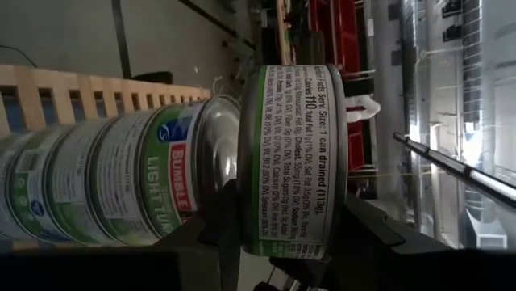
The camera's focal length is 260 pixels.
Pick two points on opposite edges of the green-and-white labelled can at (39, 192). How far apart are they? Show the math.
Physical size: about 6.6 cm
Edge pixels: (39, 132), (40, 239)
Apparent size = sqrt((40 - 39)^2 + (239 - 132)^2) = 107 px
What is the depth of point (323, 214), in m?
0.08
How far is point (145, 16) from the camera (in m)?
1.86
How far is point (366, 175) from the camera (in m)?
4.63
